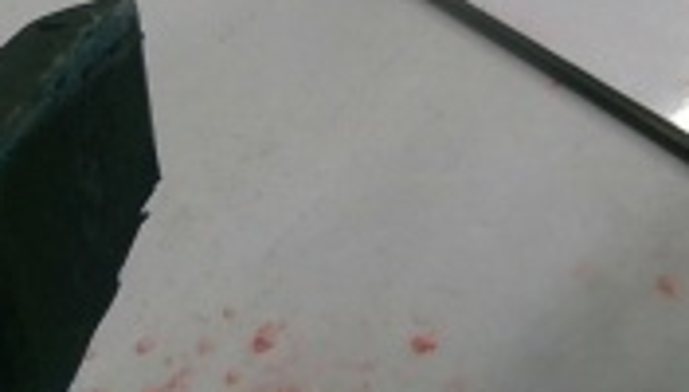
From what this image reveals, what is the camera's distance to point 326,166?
192 millimetres

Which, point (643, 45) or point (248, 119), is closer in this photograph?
point (643, 45)

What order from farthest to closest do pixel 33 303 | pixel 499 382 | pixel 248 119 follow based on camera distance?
1. pixel 248 119
2. pixel 499 382
3. pixel 33 303

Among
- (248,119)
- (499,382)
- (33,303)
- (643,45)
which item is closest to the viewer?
(33,303)

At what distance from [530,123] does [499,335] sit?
4.8cm

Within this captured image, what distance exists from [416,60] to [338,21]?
0.090ft

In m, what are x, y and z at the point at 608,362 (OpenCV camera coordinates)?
(0.046, 0.029, 0.148)

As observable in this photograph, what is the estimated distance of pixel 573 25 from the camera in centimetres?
18.8

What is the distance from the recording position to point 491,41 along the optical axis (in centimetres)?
19.5

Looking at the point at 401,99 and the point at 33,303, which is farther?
the point at 401,99

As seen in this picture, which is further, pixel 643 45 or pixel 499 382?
pixel 643 45

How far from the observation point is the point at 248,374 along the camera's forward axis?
0.558ft

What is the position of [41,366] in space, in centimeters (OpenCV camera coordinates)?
(-2.8, 1.6, 8.4)

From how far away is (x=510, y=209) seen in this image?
0.559 feet

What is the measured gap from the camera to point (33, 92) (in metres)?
0.085

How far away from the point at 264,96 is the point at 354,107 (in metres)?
0.025

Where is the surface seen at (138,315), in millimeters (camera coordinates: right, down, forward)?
(-43, 25, 185)

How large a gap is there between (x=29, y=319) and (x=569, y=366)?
9.9 cm

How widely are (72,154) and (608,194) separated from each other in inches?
4.34

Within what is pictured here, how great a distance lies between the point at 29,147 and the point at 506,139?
11.8cm

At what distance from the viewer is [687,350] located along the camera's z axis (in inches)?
5.69

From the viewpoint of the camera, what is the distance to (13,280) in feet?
0.259

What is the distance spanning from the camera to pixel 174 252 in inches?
7.56
